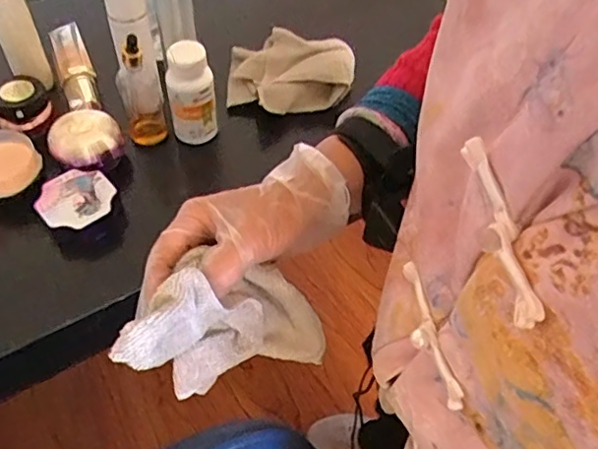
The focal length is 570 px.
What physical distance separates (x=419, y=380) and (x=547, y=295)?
133 millimetres

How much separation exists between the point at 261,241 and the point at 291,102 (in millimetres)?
394

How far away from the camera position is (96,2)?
893 millimetres

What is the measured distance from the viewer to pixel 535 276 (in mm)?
211

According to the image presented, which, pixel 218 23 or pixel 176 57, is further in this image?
pixel 218 23

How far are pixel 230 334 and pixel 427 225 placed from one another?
15.2cm

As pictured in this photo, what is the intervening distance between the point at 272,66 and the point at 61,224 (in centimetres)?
32.8

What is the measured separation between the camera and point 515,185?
0.718 ft

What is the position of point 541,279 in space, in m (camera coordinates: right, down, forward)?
(0.089, 0.020, 0.208)

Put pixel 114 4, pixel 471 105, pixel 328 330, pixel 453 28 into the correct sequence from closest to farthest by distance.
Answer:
pixel 471 105, pixel 453 28, pixel 114 4, pixel 328 330

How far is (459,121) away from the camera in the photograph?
27.2cm

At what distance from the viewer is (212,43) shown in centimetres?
104.0

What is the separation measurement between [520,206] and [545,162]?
0.085 feet

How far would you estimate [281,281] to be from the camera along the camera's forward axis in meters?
0.363

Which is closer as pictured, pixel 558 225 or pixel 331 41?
pixel 558 225

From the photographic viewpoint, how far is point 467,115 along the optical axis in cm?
26.7

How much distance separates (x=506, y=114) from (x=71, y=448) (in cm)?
119.5

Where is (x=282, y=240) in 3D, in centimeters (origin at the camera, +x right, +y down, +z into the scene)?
(-1.0, 1.0, 35.3)

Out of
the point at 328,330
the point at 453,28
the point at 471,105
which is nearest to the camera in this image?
the point at 471,105

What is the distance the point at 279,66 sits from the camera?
2.359 ft

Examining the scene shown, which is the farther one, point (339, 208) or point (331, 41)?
point (331, 41)

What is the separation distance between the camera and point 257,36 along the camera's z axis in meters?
1.114

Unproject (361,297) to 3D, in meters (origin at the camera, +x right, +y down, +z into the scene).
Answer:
(0.155, 0.181, 1.407)
